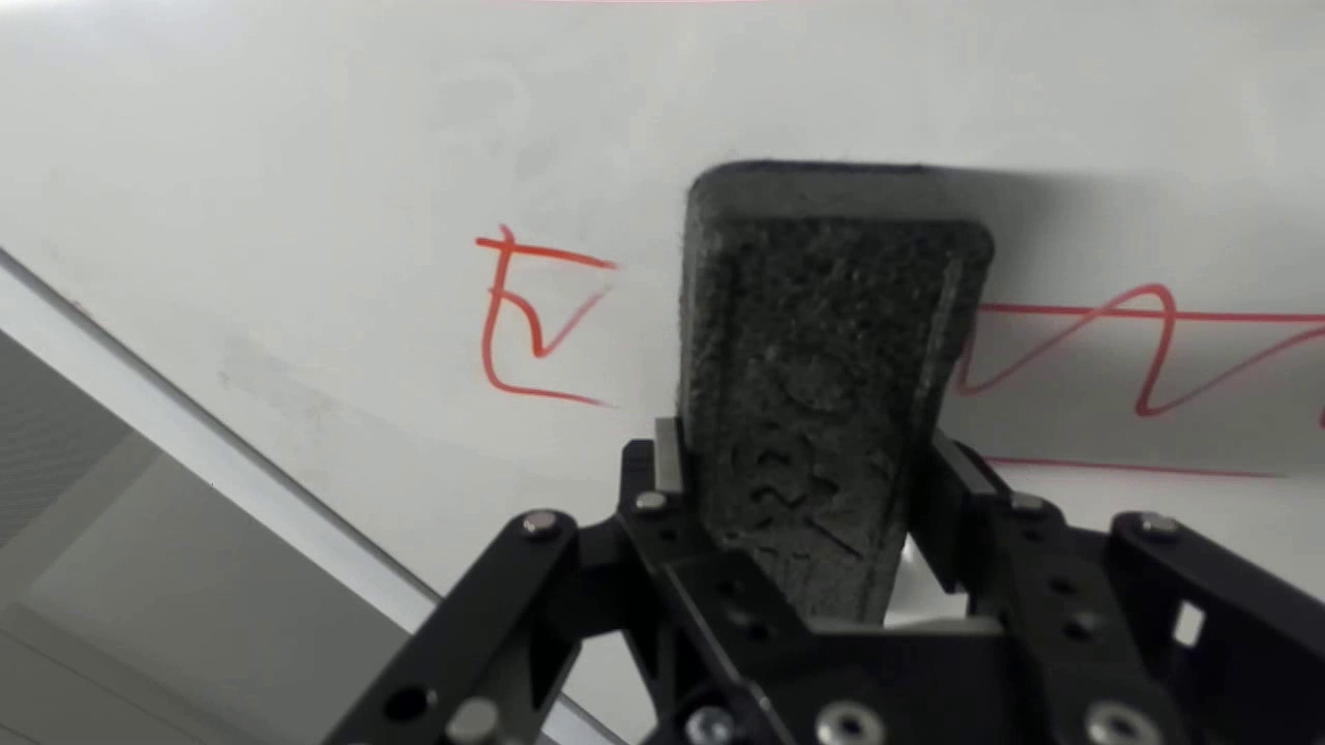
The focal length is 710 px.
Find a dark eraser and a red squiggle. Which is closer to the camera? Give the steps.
Dark eraser: pixel (834, 265), depth ≈ 12.4 cm
Red squiggle: pixel (1147, 410), depth ≈ 16.8 cm
Depths: 12.4 < 16.8
Answer: dark eraser
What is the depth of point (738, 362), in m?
0.134
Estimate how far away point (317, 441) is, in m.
0.212
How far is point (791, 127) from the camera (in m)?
0.139
